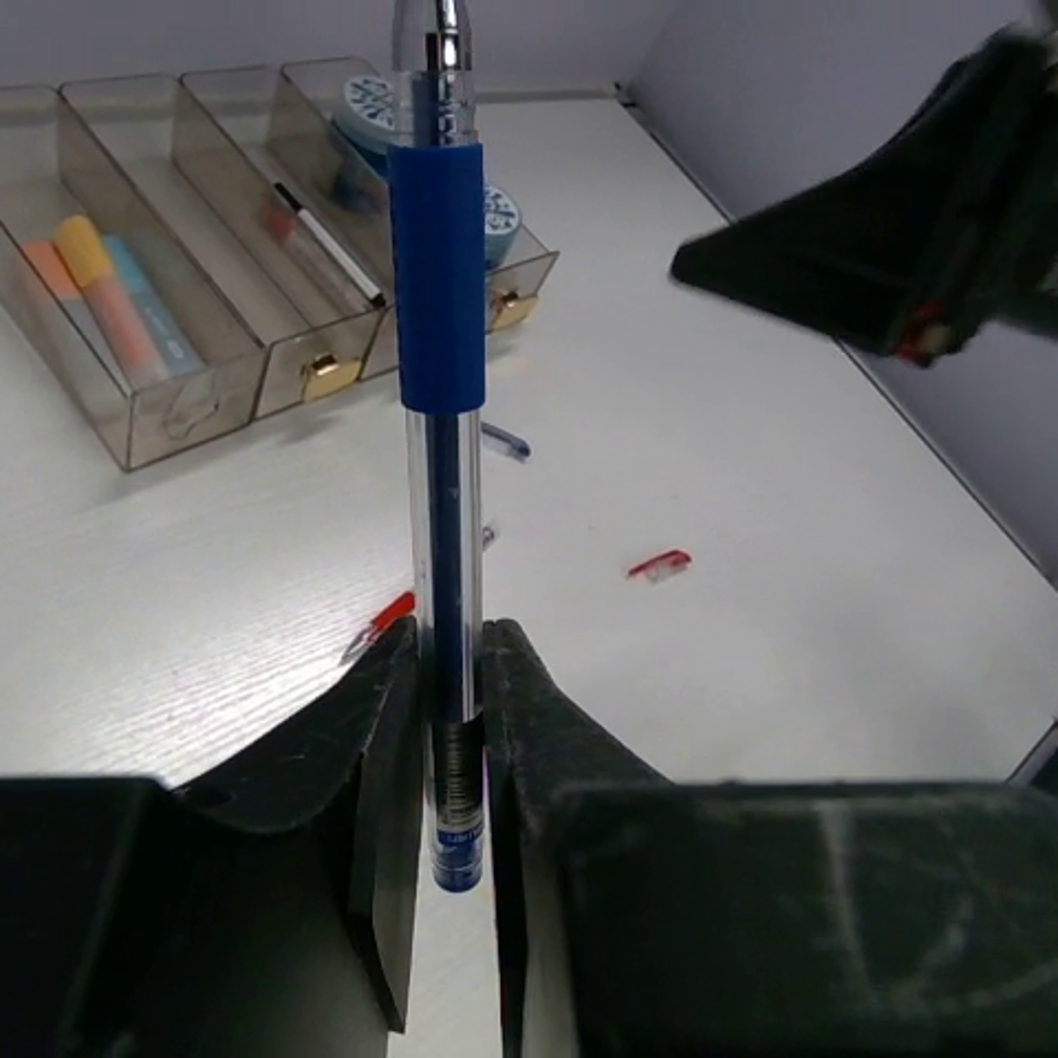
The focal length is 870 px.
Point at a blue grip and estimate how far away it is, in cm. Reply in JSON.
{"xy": [435, 181], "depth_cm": 8.8}
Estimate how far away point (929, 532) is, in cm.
69.8
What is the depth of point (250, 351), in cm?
46.3
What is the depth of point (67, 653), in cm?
39.2
